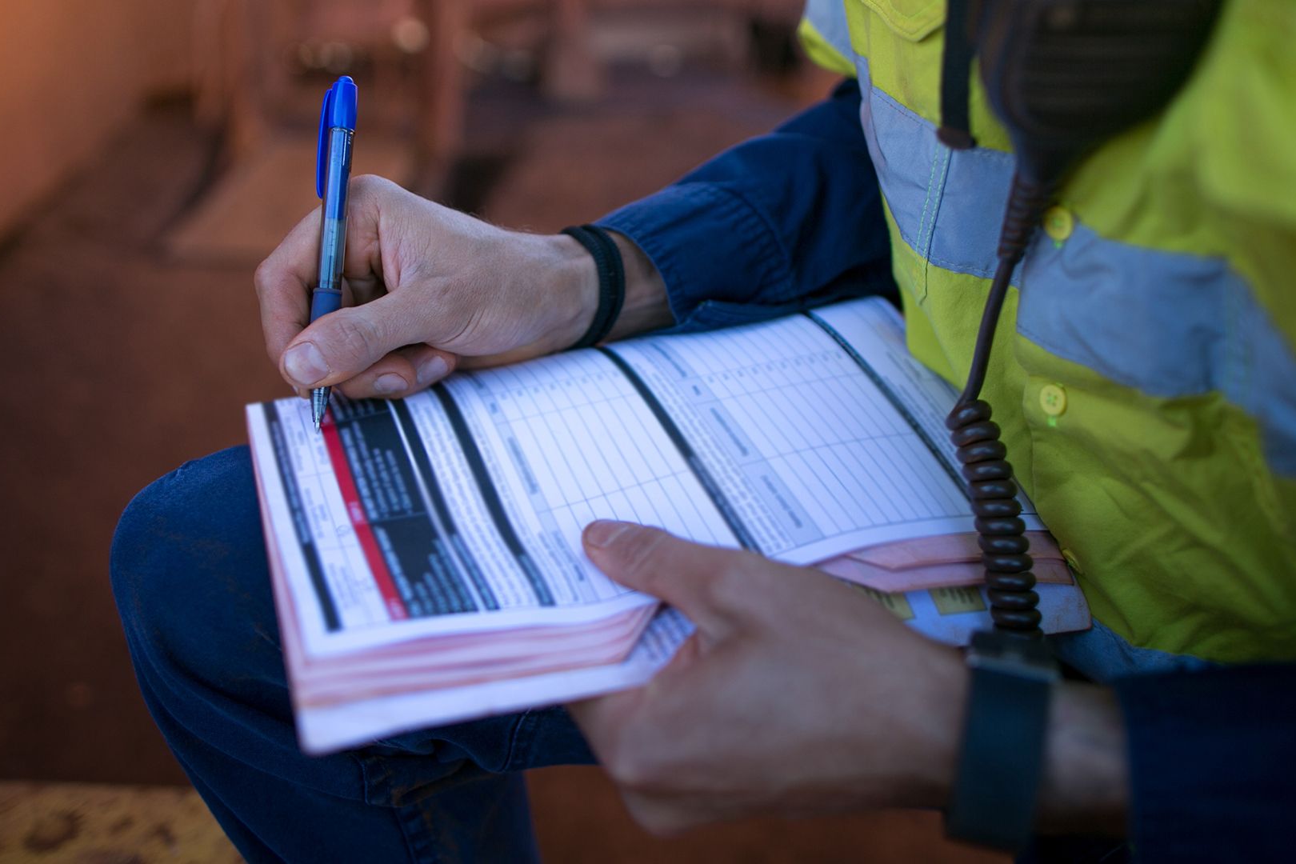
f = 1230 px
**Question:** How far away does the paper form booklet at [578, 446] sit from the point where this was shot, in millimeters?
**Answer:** ~482 mm.

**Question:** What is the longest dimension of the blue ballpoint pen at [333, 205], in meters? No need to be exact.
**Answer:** ~0.14 m.

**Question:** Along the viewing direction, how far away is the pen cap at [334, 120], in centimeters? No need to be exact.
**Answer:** ~50 cm.

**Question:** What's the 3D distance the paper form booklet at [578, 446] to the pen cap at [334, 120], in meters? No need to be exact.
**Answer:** ~0.17 m.

